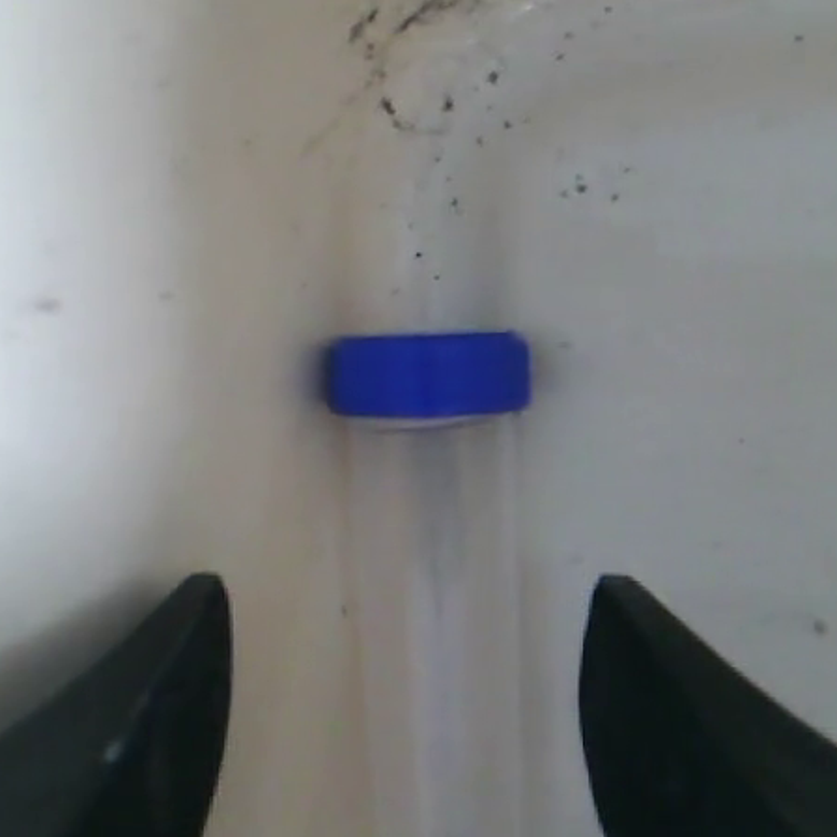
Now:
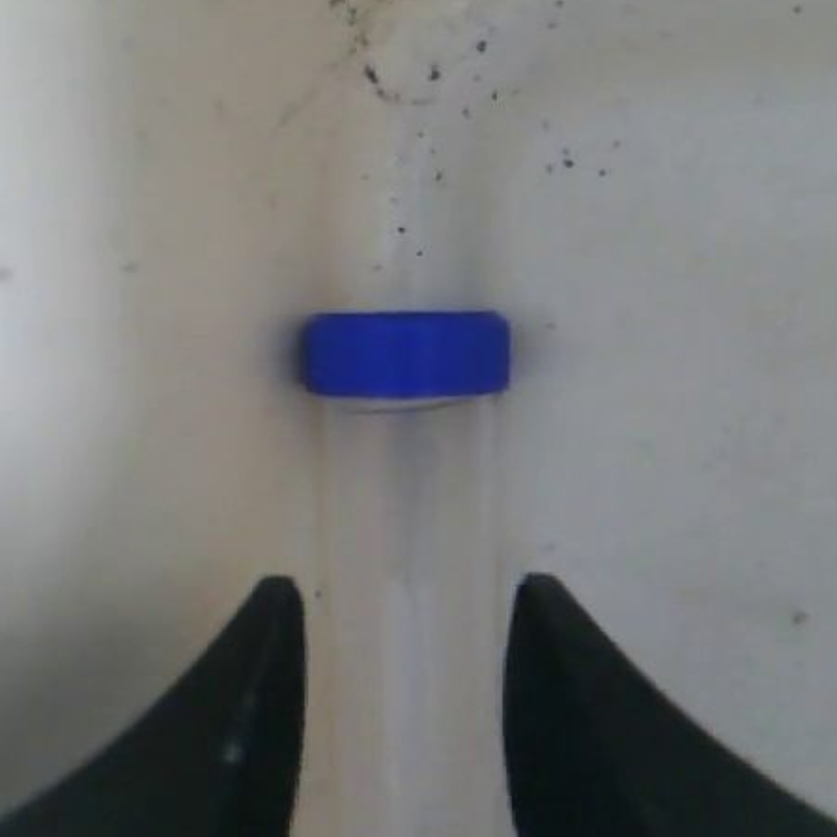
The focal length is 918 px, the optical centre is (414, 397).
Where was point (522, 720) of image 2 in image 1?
on the gripper
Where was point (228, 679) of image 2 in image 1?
on the gripper
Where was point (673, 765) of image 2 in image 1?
on the gripper
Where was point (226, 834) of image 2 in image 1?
on the gripper
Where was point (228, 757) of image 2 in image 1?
on the gripper
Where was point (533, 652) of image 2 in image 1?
on the gripper
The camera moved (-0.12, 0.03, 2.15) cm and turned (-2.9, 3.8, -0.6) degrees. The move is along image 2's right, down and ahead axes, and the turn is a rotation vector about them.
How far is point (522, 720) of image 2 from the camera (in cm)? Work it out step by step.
In image 1: it moves with the camera, so can't triangulate
Depth by eye ≈ 10.6 cm
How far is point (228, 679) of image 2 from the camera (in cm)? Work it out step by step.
In image 1: it moves with the camera, so can't triangulate
Depth by eye ≈ 8.9 cm
